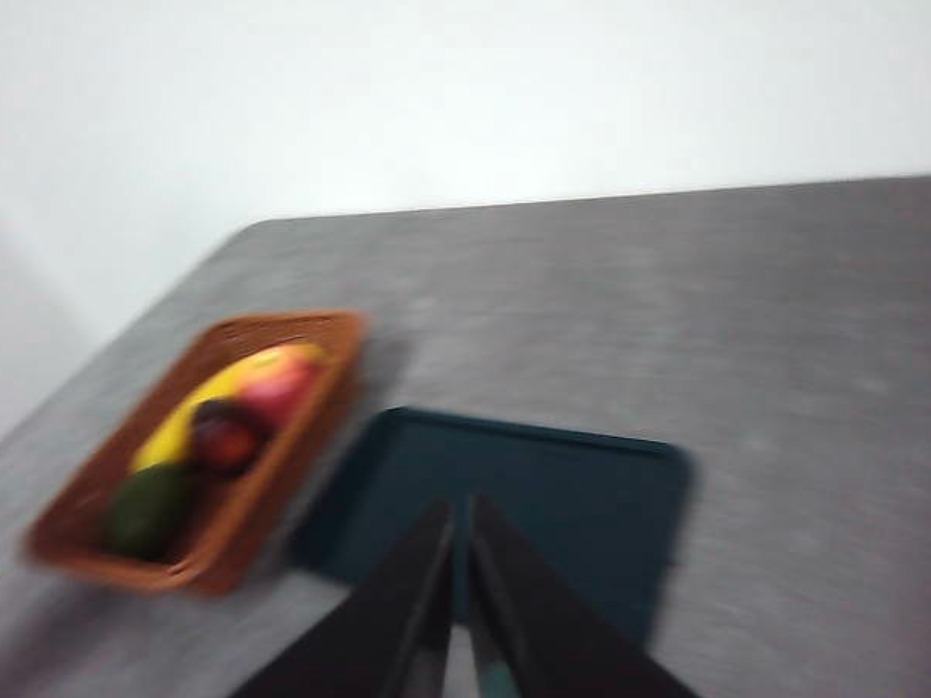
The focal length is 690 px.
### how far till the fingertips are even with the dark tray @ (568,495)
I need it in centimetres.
The forward offset of the dark tray @ (568,495) from the gripper's fingertips along the approach axis is 30.3 centimetres.

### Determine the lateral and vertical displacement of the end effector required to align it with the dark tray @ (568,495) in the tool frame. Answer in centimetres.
The in-plane displacement from the gripper axis to the dark tray @ (568,495) amounts to 7.6 centimetres to the right and 19.1 centimetres down.

